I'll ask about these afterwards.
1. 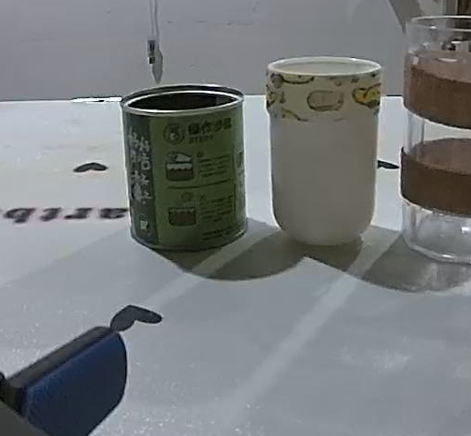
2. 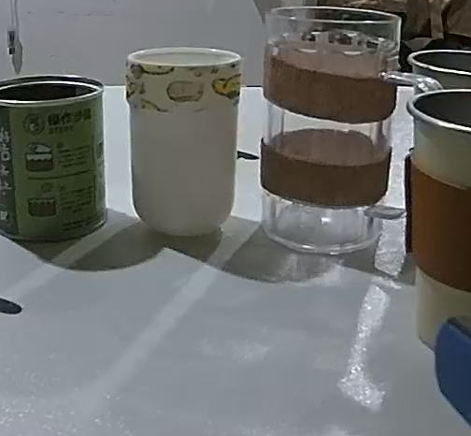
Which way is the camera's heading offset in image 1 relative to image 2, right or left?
left

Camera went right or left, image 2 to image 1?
left

